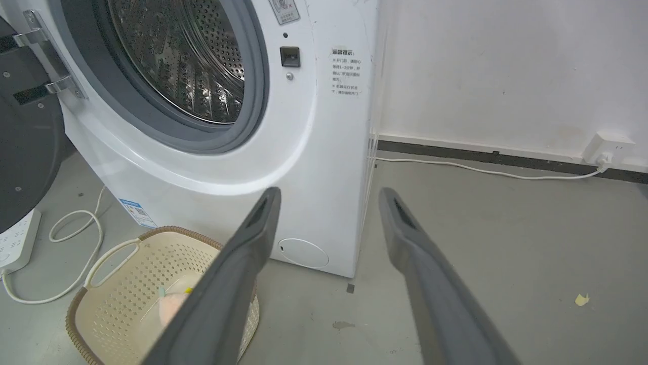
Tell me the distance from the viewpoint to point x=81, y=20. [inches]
14.0

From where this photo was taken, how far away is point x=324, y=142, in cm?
32.4

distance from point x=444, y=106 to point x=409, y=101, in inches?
4.2

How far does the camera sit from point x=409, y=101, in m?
0.790

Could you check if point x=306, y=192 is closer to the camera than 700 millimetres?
Yes.

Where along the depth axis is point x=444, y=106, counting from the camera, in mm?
770

